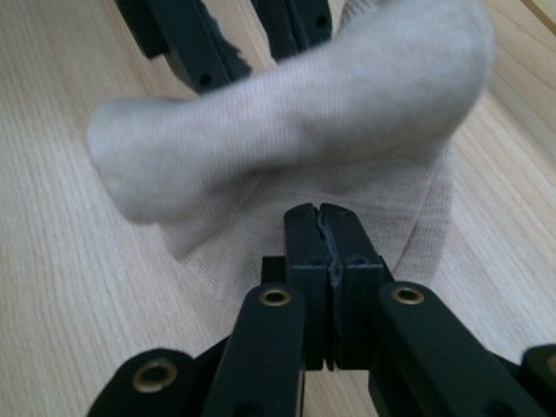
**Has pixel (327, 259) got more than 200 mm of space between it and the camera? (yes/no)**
no

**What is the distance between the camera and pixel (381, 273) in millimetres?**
63 mm

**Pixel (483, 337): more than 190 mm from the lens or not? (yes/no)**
no

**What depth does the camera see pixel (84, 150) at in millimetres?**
137 mm

